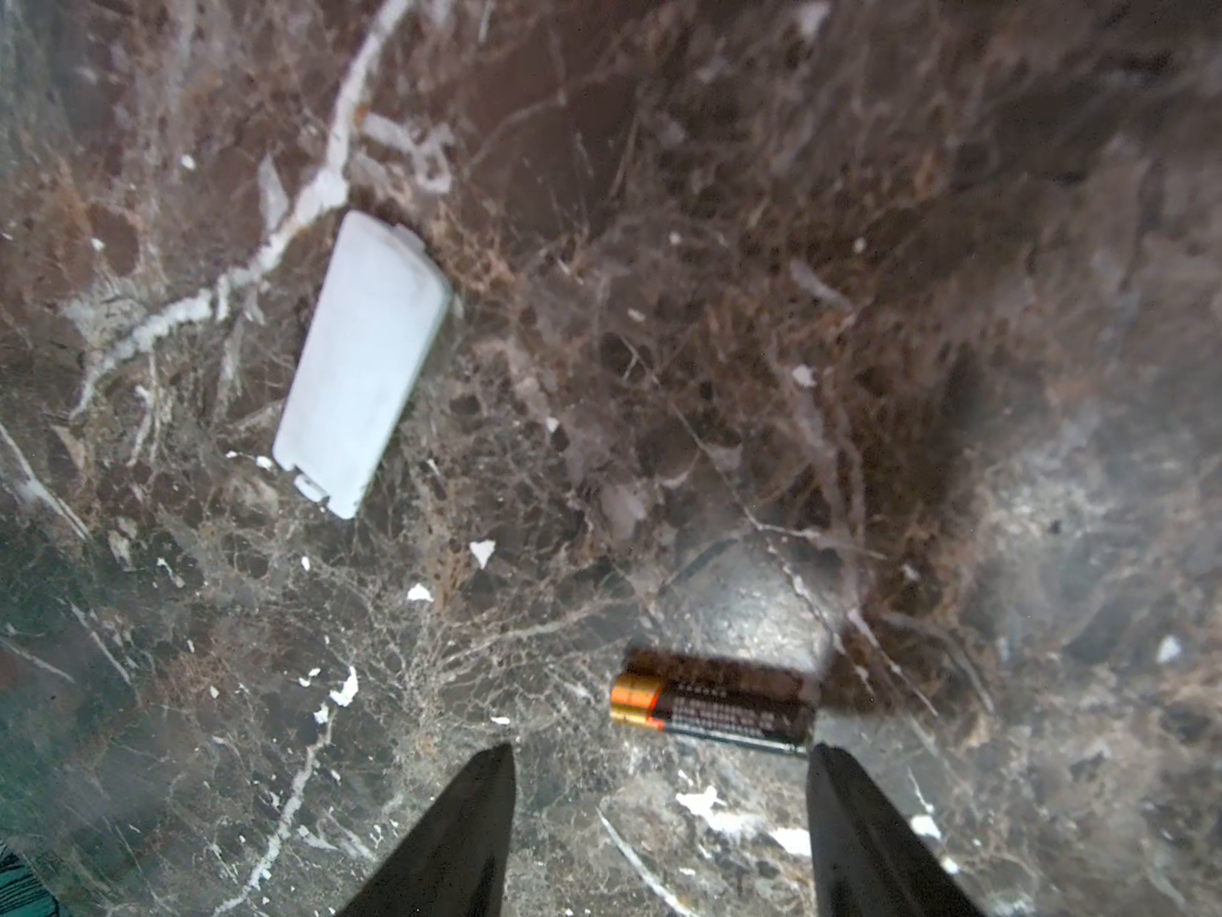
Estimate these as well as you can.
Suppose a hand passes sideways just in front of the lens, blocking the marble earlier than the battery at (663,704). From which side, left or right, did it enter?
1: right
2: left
1
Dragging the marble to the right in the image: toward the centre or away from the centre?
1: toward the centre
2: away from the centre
2
